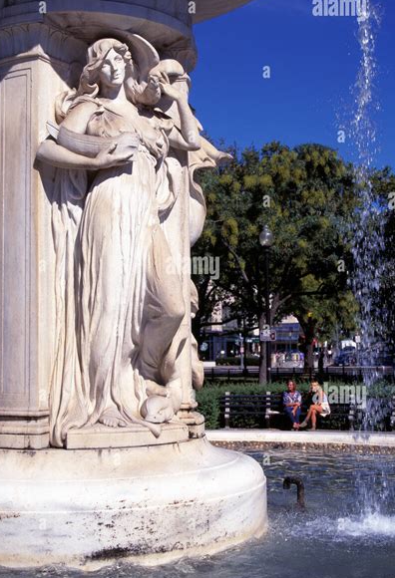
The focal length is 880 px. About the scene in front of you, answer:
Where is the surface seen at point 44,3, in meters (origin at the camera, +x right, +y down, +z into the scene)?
(-1.14, -2.13, 6.55)

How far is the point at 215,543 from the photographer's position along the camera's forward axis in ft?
20.4

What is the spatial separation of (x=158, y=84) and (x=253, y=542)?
3.58 meters

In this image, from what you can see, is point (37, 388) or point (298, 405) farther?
point (298, 405)

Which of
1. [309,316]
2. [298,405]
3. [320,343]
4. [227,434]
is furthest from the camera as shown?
[320,343]

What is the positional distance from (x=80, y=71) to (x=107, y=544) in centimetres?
362

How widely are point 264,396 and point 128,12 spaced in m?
10.2

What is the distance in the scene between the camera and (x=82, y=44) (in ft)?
22.8

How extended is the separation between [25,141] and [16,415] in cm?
204

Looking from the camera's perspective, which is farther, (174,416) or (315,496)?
(315,496)

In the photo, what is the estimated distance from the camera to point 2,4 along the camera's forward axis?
674cm

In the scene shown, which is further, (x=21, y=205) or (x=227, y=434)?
(x=227, y=434)

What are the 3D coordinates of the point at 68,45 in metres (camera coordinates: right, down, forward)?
(-1.01, -1.90, 6.87)

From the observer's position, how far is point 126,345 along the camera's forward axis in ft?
21.6

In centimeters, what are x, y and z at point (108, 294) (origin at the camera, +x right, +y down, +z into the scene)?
(-66, 4, 649)

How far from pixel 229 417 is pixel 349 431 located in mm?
2333

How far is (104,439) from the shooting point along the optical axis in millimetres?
6265

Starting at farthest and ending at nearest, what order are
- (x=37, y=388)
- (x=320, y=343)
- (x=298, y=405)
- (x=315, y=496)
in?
(x=320, y=343) → (x=298, y=405) → (x=315, y=496) → (x=37, y=388)

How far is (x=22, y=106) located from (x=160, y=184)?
4.12ft

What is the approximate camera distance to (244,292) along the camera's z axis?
111ft

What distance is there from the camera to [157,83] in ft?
22.6

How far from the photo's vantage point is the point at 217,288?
113 feet

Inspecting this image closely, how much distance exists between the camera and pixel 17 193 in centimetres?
662
